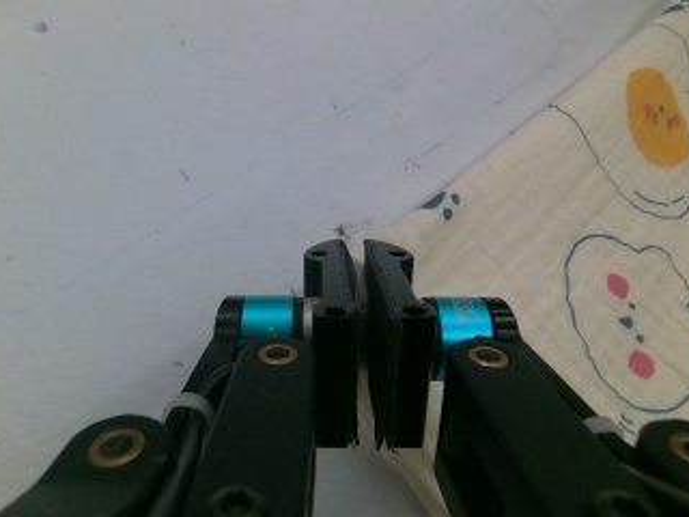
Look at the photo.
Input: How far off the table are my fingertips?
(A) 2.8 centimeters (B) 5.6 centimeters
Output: A
